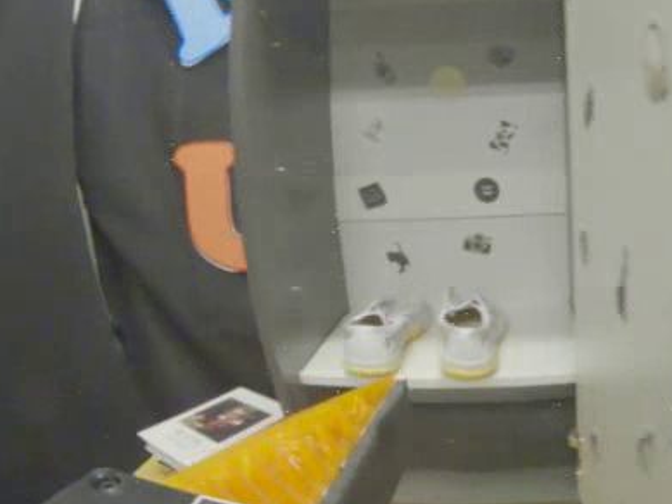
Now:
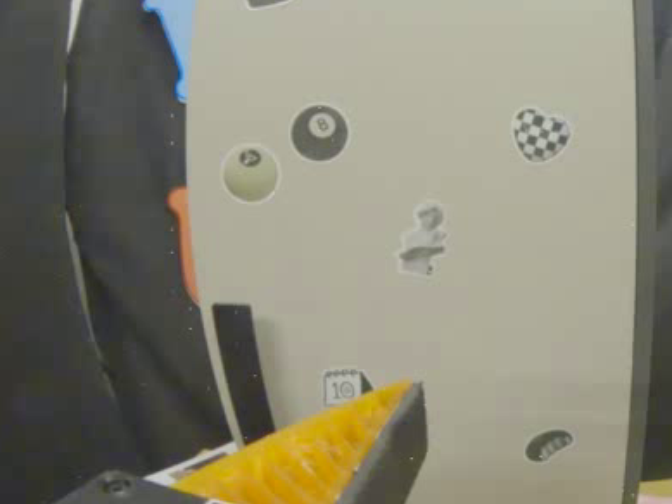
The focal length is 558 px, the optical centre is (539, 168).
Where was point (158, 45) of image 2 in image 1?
[160, 15]
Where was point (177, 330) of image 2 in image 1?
[184, 282]
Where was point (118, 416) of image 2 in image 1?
[127, 375]
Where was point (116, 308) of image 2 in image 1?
[127, 266]
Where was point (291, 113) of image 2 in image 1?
moved
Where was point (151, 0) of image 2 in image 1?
out of view
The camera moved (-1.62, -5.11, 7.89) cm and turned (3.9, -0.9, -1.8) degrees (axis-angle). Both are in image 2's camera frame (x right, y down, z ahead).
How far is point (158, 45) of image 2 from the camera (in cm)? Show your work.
In image 1: (160, 15)
Lens distortion: too large to triangulate
Estimated depth ≈ 90.0 cm
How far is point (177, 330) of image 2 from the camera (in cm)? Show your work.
In image 1: (184, 282)
Lens distortion: too large to triangulate
Estimated depth ≈ 87.9 cm
